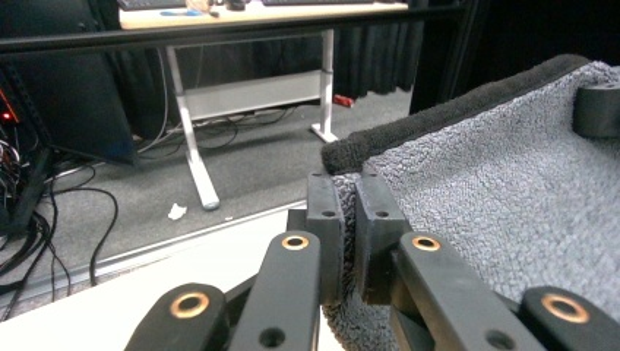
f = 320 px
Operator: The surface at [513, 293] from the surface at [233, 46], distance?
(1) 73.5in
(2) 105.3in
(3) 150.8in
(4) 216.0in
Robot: (1)
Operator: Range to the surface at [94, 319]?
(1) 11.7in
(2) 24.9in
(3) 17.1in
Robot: (1)
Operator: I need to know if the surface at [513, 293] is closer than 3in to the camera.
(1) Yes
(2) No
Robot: (2)
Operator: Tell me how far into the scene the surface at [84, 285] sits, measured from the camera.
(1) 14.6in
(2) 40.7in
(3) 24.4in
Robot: (2)
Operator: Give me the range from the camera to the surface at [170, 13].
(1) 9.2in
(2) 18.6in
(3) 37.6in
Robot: (3)
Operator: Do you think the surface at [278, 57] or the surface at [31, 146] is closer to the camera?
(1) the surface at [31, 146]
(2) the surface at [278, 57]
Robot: (1)
